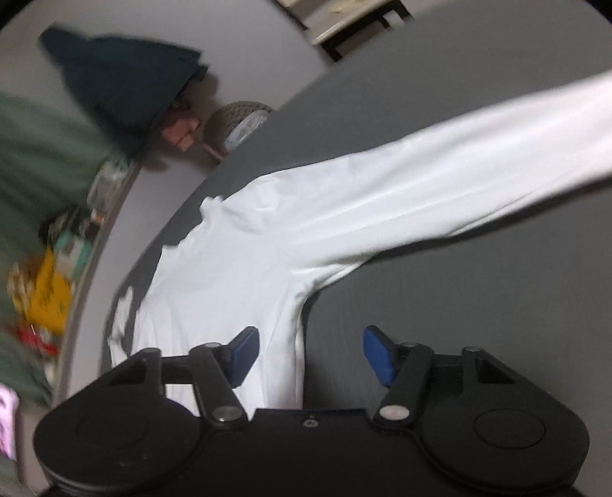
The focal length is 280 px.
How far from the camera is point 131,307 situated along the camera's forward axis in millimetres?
575

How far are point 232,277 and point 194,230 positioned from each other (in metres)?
0.184

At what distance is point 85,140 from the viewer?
40.55 inches

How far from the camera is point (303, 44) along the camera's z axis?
1283 mm

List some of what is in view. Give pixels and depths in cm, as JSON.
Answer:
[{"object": "white shirt", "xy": [244, 275], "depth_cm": 29.6}]

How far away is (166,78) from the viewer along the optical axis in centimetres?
102.5

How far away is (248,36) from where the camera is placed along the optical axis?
3.886 feet

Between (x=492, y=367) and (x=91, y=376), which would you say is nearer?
(x=492, y=367)

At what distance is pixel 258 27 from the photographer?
1.153 meters

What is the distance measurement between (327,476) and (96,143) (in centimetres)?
167.8

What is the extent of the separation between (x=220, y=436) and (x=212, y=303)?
0.286 meters

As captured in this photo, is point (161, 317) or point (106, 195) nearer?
point (161, 317)

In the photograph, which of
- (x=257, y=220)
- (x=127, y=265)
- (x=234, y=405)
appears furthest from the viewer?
(x=127, y=265)

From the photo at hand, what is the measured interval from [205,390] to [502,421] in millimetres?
74

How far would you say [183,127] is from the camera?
50.09 inches

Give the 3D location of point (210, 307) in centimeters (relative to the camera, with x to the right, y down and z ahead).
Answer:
(-11.9, 4.9, 31.8)

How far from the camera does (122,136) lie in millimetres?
1067

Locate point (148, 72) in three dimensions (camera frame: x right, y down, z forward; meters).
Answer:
(-0.782, -0.922, 0.962)
